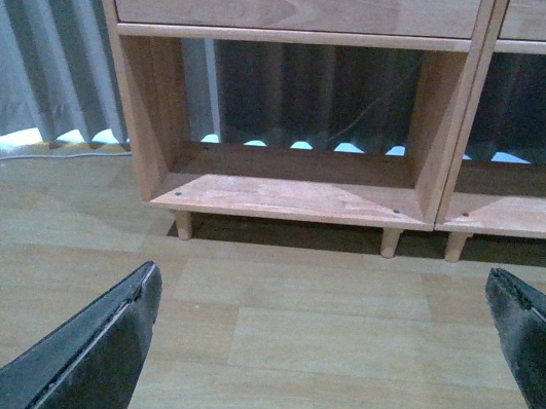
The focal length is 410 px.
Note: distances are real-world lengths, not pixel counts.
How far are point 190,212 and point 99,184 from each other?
309 mm

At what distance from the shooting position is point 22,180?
113.7cm

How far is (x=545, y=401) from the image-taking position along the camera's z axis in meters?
0.081

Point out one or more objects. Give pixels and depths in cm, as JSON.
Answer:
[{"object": "wood floor", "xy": [297, 342], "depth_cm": 71.0}]

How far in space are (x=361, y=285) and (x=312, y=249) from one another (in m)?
0.138

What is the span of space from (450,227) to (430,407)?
34.2 centimetres

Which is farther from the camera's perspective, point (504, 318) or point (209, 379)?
point (209, 379)

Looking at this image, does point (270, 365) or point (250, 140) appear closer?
point (270, 365)

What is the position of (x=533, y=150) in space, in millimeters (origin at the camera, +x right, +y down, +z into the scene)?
(693, -144, 1059)

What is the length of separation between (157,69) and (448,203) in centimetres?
65.1

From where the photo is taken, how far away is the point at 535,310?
83mm

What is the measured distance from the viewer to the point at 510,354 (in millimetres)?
92

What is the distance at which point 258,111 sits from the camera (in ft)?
3.635

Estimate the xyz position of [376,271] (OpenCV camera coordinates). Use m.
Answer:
(0.215, 0.139, 0.847)

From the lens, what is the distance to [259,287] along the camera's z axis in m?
0.811

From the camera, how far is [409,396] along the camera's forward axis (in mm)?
630

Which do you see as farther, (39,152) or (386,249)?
(39,152)

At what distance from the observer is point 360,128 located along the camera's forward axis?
1094mm
